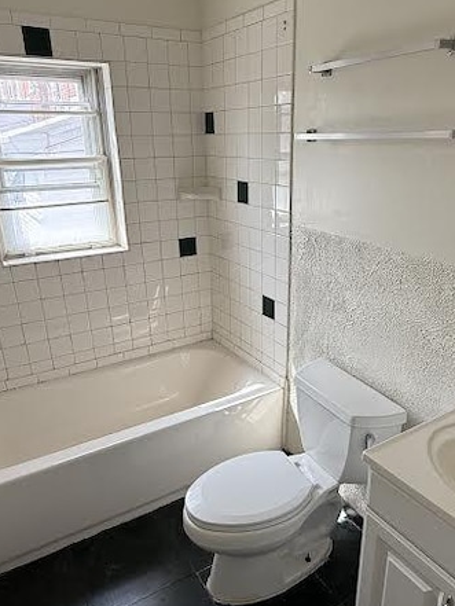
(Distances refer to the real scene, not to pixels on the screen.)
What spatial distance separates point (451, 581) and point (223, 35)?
89.2 inches

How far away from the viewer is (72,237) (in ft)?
8.18

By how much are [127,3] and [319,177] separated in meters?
1.24

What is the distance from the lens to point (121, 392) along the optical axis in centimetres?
265

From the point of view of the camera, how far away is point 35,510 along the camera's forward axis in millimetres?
1827

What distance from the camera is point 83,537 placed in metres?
1.99

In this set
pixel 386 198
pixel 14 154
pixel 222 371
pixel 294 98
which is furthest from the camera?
pixel 222 371

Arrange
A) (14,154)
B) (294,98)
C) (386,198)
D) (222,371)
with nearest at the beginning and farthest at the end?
(386,198) → (294,98) → (14,154) → (222,371)

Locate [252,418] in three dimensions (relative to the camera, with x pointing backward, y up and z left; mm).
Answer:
(-2275, -548, -123)

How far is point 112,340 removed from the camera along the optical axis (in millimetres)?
2624

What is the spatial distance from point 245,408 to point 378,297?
880 millimetres

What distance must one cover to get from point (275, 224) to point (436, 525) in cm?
140

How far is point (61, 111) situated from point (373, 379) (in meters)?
1.84

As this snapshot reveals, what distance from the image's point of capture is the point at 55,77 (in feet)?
7.58

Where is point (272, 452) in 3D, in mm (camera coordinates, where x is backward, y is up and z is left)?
(-1785, -560, -173)

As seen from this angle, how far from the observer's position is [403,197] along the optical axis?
1.51 metres

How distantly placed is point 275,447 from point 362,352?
2.85 feet

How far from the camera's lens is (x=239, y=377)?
2.54m

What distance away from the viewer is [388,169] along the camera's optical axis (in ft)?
5.08

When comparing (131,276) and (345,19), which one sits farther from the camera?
(131,276)

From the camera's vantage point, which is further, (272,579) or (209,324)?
(209,324)

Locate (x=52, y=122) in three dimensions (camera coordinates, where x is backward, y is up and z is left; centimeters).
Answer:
(-233, 84, 81)

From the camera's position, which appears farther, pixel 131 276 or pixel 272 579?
pixel 131 276
